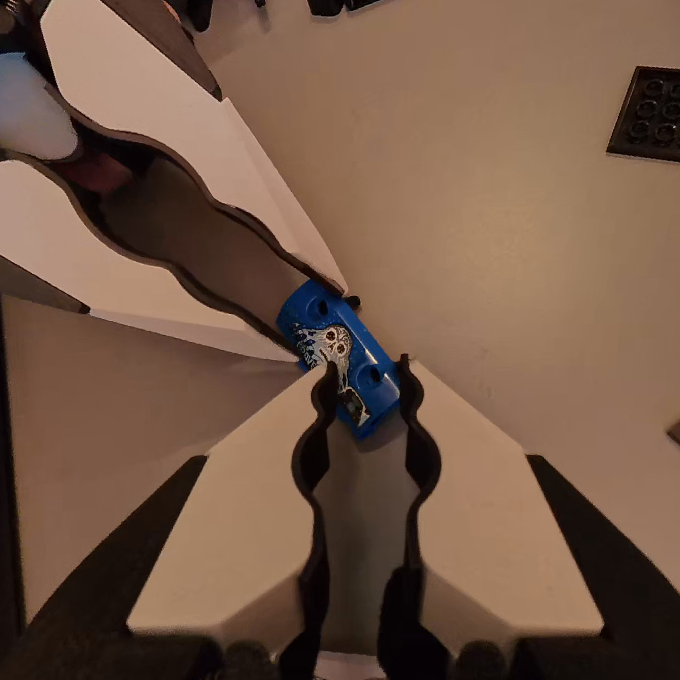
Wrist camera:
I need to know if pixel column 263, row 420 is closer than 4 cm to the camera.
no

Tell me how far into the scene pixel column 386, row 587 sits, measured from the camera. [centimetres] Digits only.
13.7

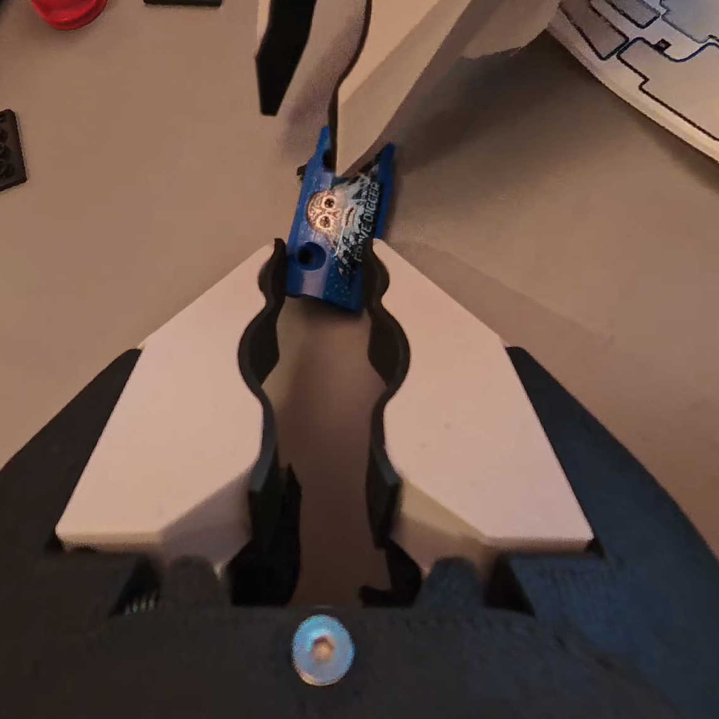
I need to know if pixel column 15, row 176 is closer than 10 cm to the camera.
no

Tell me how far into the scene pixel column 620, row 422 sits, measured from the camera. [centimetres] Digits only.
14.8

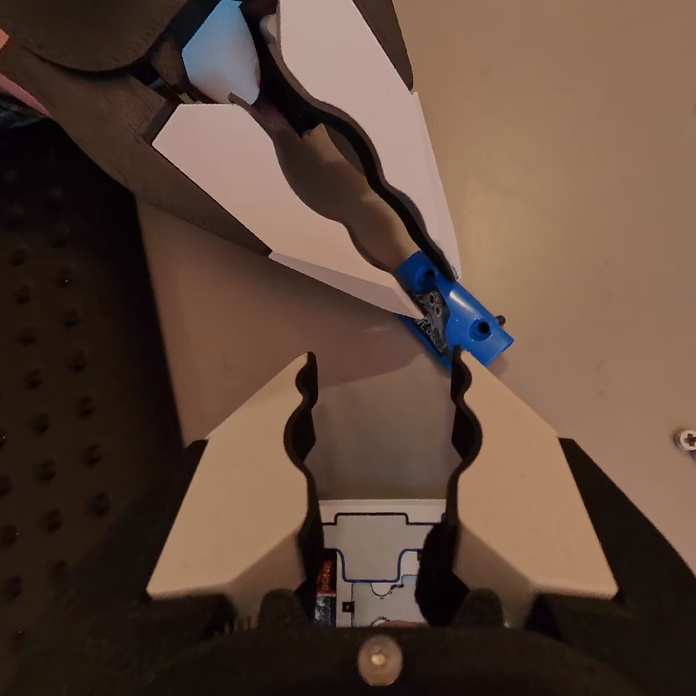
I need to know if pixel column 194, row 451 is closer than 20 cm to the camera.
yes

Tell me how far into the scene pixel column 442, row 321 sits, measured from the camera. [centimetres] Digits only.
15.7

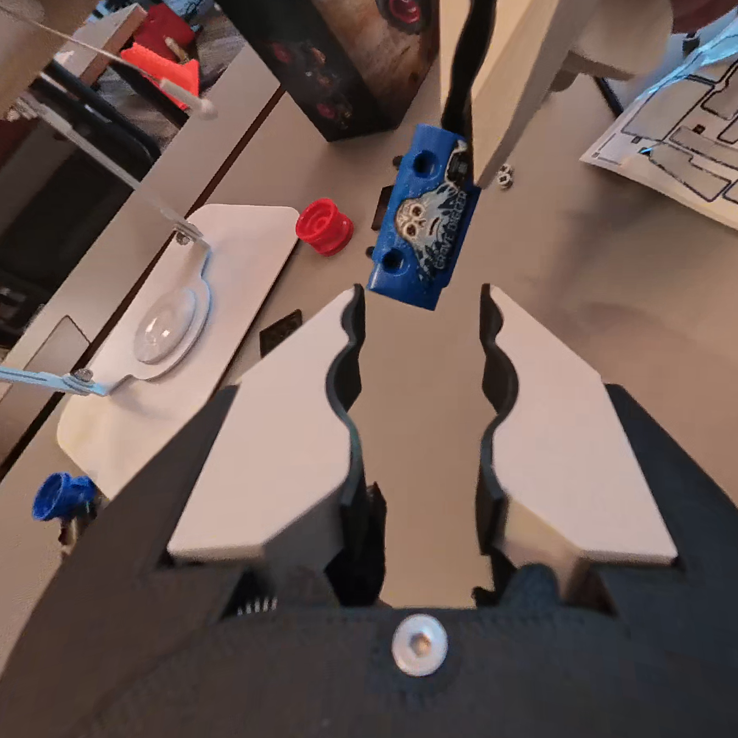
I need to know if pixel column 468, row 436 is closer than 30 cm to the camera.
yes

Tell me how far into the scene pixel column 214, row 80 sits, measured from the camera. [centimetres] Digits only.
286.6

